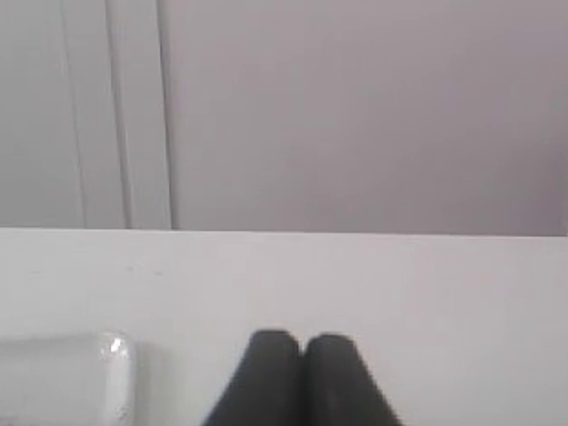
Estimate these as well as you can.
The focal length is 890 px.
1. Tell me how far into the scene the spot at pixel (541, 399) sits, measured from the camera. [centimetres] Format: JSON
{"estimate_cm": 55.4}
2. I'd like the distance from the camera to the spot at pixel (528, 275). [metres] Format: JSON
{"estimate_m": 0.685}
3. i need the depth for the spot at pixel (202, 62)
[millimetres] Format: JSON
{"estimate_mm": 1147}
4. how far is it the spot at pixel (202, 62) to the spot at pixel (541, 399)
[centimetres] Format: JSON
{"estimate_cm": 71.7}
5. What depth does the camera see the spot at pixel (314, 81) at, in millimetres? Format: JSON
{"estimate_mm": 1152}
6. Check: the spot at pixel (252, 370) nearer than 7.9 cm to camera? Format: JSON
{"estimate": false}
